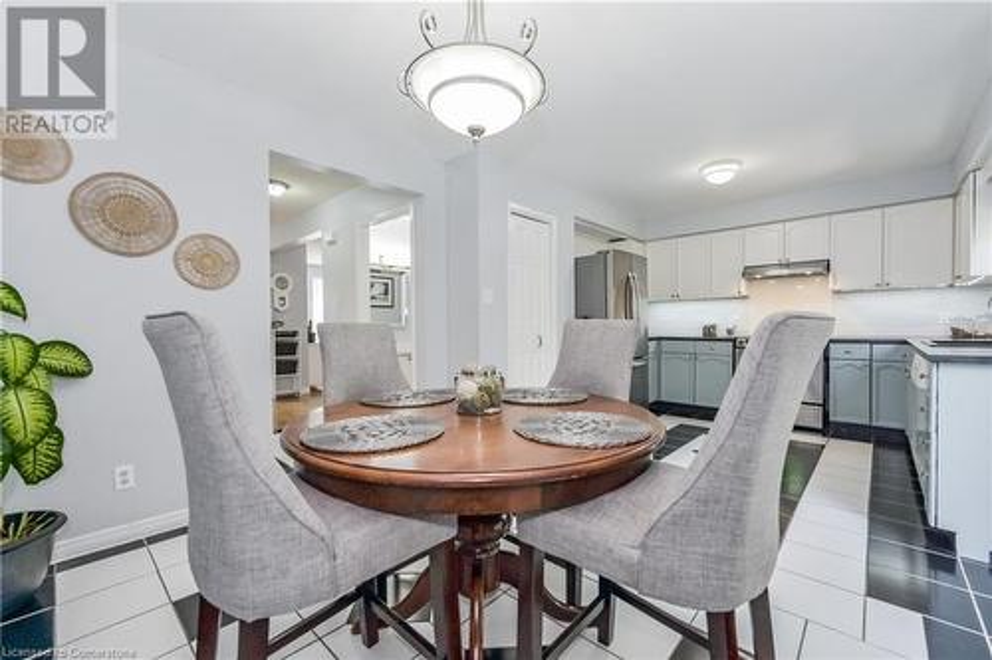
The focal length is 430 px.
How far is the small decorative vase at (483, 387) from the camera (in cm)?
154.4
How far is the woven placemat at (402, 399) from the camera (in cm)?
182.5
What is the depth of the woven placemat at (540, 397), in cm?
181.7
